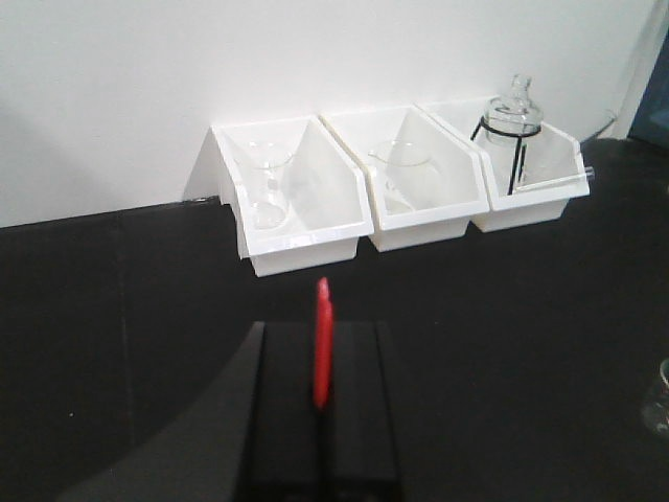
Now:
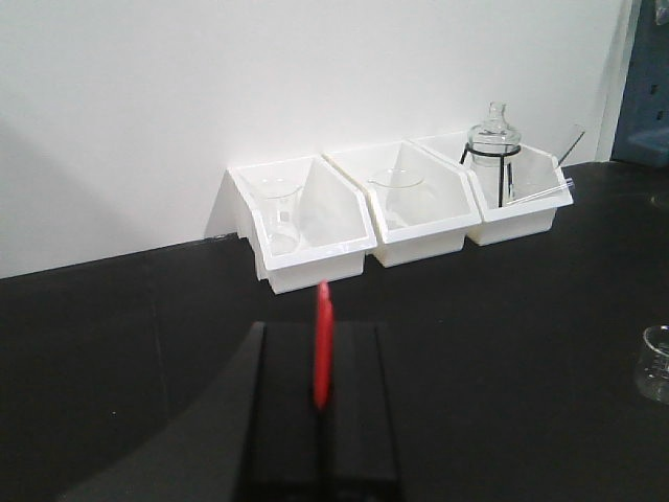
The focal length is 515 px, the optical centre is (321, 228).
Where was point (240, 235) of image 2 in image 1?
[223, 201]
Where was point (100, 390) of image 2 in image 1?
[56, 386]
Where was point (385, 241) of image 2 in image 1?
[382, 227]
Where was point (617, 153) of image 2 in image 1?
[635, 130]
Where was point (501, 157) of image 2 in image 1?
[518, 138]
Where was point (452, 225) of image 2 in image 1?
[457, 212]
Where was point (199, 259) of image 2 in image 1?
[175, 227]
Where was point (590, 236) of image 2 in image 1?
[601, 230]
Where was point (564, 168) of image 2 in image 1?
[577, 144]
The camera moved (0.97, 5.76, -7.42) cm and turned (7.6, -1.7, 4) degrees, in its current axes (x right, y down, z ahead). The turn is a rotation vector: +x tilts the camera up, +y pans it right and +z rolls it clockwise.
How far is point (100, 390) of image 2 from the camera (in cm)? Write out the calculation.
In image 1: (56, 386)
Lens distortion: small
With the camera's turn undone = (56, 386) rotated by (-7.6, 1.7, -4) degrees = (76, 480)
Shift in y = 480 − 390 = 90 px
Pixels from centre = 480 − 228 = 252 px
Depth = (focal length × move down − pixels from centre × move ahead) / shift = (515 × 5.76 − 252 × (-7.42)) / 90 = (2966.4 − (-1869.84)) / 90 = 4836.24 / 90 = 53.7 cm
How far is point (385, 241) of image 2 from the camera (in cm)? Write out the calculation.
In image 1: (382, 227)
Lens distortion: small
With the camera's turn undone = (382, 227) rotated by (-7.6, 1.7, -4) degrees = (400, 291)
Shift in y = 291 − 241 = 50 px
Pixels from centre = 291 − 228 = 63 px
Depth = (focal length × move down − pixels from centre × move ahead) / shift = (515 × 5.76 − 63 × (-7.42)) / 50 = (2966.4 − (-467.46)) / 50 = 3433.86 / 50 = 68.7 cm
